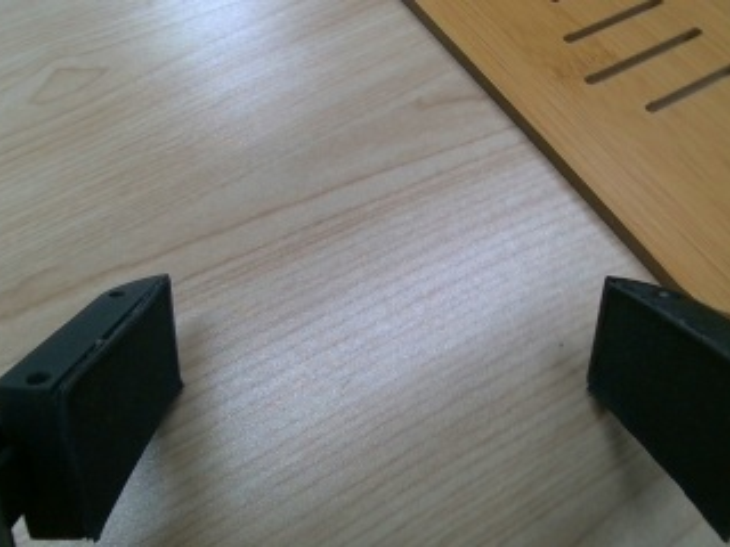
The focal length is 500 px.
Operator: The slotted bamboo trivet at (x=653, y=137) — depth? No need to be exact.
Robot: In camera coordinates, the slotted bamboo trivet at (x=653, y=137) has a depth of 125 mm.
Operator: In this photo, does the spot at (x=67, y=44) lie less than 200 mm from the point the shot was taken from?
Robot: yes
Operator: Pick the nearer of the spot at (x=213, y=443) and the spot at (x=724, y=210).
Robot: Of the spot at (x=213, y=443) and the spot at (x=724, y=210), the one in front from the camera's view is the spot at (x=213, y=443).
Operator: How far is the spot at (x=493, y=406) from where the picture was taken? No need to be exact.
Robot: The distance from the camera to the spot at (x=493, y=406) comes out to 99 mm.
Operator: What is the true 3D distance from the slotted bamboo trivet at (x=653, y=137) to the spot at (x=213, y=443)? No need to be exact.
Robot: The straight-line distance between the slotted bamboo trivet at (x=653, y=137) and the spot at (x=213, y=443) is 124 mm.
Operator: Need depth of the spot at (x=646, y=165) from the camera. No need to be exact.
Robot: Looking through the camera, the spot at (x=646, y=165) is about 122 mm away.
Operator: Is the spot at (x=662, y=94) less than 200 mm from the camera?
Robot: yes
